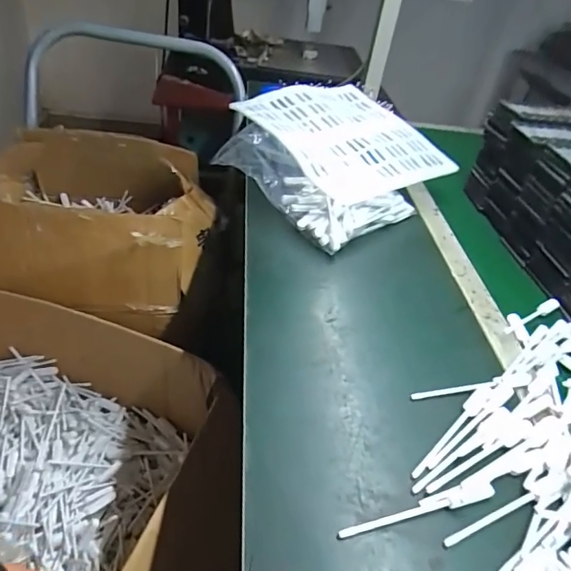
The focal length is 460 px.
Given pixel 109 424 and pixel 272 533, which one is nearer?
pixel 272 533

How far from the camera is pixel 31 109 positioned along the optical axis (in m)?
1.130

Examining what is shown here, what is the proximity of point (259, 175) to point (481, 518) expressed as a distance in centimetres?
55.2

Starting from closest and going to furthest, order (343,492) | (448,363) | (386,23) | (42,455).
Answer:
1. (343,492)
2. (448,363)
3. (42,455)
4. (386,23)

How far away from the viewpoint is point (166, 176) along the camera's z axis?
1008 mm

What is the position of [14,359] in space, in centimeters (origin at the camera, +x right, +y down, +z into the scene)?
(-48.6, 13.3, 82.7)

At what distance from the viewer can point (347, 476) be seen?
1.339 ft

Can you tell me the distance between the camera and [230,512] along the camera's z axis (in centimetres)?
49.6

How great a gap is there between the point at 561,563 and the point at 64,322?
28.46 inches

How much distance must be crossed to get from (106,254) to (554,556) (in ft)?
2.253

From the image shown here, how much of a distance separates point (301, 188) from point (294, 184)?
0.057ft

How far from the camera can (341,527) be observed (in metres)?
0.375

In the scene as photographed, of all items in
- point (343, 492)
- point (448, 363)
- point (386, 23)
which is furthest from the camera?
point (386, 23)

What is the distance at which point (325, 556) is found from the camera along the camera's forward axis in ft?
1.177

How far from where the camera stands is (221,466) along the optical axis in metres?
0.538

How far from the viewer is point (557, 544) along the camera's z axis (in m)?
0.369

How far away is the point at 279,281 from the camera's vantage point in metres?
0.610

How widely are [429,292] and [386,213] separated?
0.168m

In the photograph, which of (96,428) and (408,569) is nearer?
(408,569)

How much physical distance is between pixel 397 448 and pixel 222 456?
220 millimetres

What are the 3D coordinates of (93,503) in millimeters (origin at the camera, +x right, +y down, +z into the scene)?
(-288, 327, 691)

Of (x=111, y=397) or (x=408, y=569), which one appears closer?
(x=408, y=569)

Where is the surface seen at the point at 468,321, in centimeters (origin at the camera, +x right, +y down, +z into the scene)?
(23.2, 4.6, 58.1)
